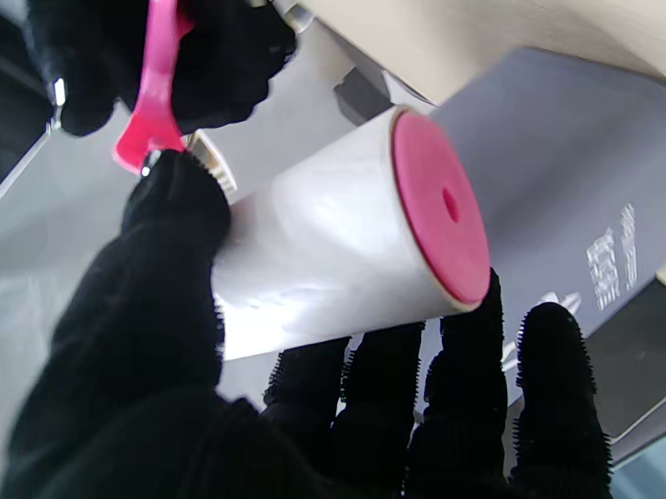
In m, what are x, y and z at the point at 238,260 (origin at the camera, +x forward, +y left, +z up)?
(0.102, 0.025, -0.003)

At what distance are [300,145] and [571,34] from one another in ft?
1.96

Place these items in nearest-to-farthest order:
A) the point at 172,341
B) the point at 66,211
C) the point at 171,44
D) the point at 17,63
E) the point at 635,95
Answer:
1. the point at 172,341
2. the point at 171,44
3. the point at 635,95
4. the point at 66,211
5. the point at 17,63

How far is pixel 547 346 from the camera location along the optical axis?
0.374ft

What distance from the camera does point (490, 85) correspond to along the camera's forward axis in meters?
0.28

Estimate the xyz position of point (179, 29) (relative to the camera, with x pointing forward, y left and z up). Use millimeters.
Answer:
(189, 74, 107)

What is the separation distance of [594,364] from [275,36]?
463 millimetres

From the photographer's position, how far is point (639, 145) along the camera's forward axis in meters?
0.21

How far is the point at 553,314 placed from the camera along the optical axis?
11.8 cm

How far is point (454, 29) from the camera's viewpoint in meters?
0.35

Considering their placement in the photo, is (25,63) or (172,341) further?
(25,63)

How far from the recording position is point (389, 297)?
0.296 feet

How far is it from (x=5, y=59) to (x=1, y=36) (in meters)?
0.39

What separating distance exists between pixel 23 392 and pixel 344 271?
0.92 meters

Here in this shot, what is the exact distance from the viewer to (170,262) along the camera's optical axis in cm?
7.1

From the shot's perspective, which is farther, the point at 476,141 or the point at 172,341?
the point at 476,141

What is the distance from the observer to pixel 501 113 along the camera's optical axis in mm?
262

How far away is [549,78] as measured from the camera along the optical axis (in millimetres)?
251

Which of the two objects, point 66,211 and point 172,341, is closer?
point 172,341

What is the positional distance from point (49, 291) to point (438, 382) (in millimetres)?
967

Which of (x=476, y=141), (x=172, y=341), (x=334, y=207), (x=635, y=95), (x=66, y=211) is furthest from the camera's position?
(x=66, y=211)

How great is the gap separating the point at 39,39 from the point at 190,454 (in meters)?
0.19

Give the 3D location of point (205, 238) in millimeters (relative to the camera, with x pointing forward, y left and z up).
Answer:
(82, 27, 2)
